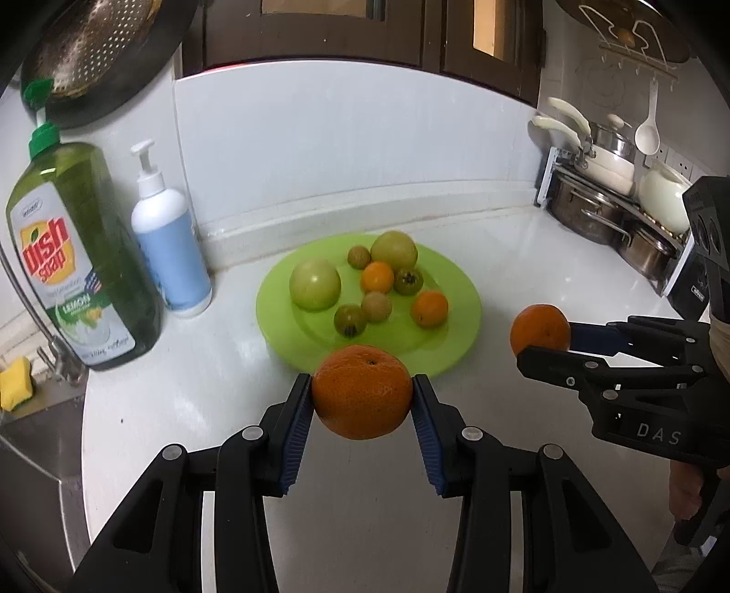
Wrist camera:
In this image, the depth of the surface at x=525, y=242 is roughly 42 centimeters.
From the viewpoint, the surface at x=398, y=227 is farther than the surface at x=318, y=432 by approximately 23 centimeters.
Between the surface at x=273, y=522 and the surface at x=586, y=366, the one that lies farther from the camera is the surface at x=273, y=522.
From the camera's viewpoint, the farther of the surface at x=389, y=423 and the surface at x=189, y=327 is the surface at x=189, y=327.
